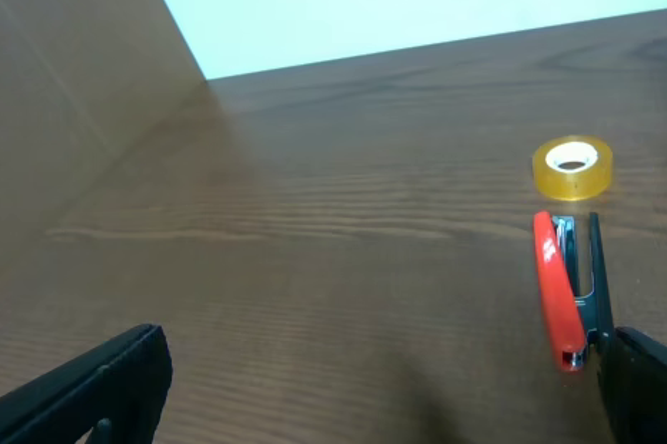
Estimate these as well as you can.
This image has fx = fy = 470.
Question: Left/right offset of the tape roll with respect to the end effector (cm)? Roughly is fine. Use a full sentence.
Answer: With respect to the gripper tips, the lateral displacement of the tape roll is 14 centimeters right.

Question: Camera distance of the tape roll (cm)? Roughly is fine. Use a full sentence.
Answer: The camera is separated from the tape roll by 34 centimeters.

